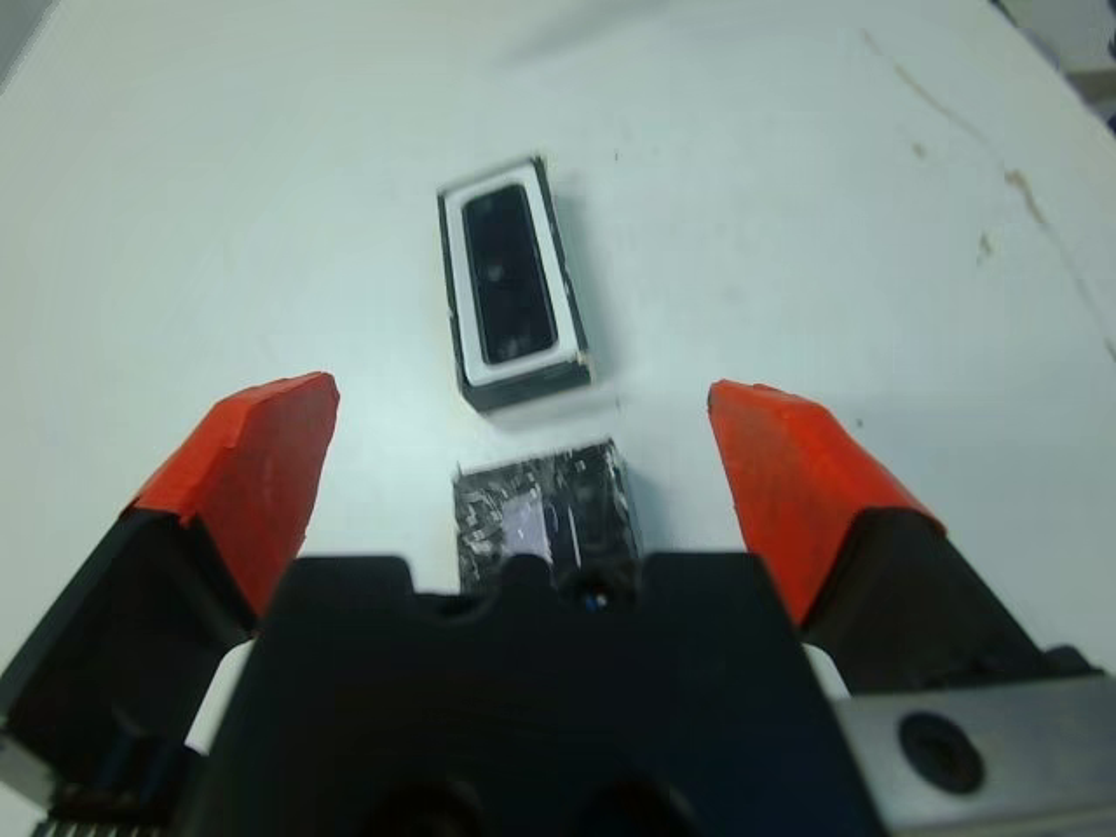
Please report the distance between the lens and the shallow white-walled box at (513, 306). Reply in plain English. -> In this image, the depth of the shallow white-walled box at (513, 306) is roughly 8.4 in.
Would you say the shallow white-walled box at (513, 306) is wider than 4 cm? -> Yes.
